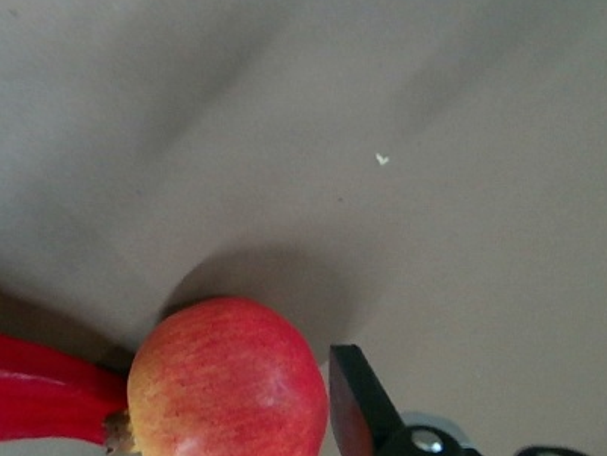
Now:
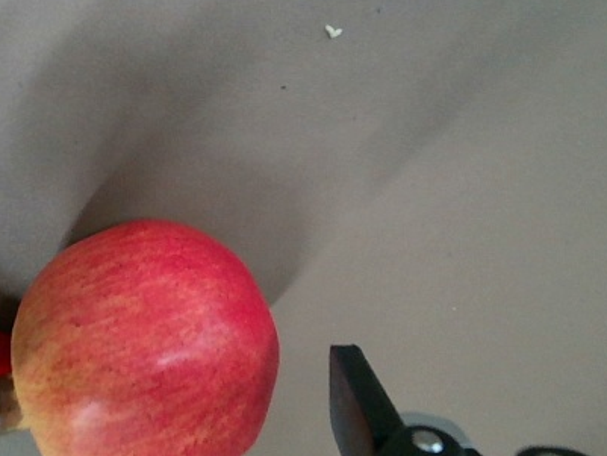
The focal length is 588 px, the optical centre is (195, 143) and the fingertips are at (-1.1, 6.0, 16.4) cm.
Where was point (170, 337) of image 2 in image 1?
[249, 399]
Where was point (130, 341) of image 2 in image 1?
[221, 400]
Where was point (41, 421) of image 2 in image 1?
[153, 452]
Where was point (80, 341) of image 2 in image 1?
[185, 397]
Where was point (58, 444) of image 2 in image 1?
out of view
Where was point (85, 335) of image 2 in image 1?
[188, 393]
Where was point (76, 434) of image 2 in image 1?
out of view
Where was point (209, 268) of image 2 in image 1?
[278, 346]
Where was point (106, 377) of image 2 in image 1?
[203, 426]
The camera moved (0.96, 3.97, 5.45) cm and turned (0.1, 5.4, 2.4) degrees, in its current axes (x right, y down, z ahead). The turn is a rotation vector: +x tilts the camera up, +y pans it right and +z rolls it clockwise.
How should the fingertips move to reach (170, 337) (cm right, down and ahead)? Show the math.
Match in image 1: (249, 399)
Lens distortion: small
Without the rotation = (249, 399) rotated by (-0.1, -5.4, -2.4) degrees = (204, 398)
Disparity in y = 398 - 337 = 61 px
Pixels from centre = 398 - 143 = 255 px
Depth = (focal length * move down - pixels from centre * move ahead) / disparity = (588 * 3.97 - 255 * 5.45) / 61 = (2334.36 - 1389.75) / 61 = 944.61 / 61 = 15.5 cm
Right of the camera = (x - centre x) * depth / focal length = (170 - 195) * 15.5 / 588 = -0.7 cm
Down from the camera = (y - centre y) * depth / focal length = (337 - 143) * 15.5 / 588 = 5.1 cm
Offset = (right, down, depth) - fingertips = (-0.7, 5.1, 15.5) - (-1.1, 6.0, 16.4) = (0.4, -0.9, -0.9) cm
Between the fingers? yes
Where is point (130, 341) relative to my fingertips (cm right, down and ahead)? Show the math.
Match in image 1: (221, 400)
Lens distortion: small
Without the rotation = (221, 400) rotated by (-0.1, -5.4, -2.4) degrees = (176, 401)
Disparity in y = 401 - 341 = 60 px
Pixels from centre = 401 - 143 = 258 px
Depth = (focal length * move down - pixels from centre * move ahead) / disparity = (588 * 3.97 - 258 * 5.45) / 60 = (2334.36 - 1406.1) / 60 = 928.26 / 60 = 15.5 cm
Right of the camera = (x - centre x) * depth / focal length = (130 - 195) * 15.5 / 588 = -1.7 cm
Down from the camera = (y - centre y) * depth / focal length = (341 - 143) * 15.5 / 588 = 5.2 cm
Offset = (right, down, depth) - fingertips = (-1.7, 5.2, 15.5) - (-1.1, 6.0, 16.4) = (-0.6, -0.8, -0.9) cm
Between the fingers? yes
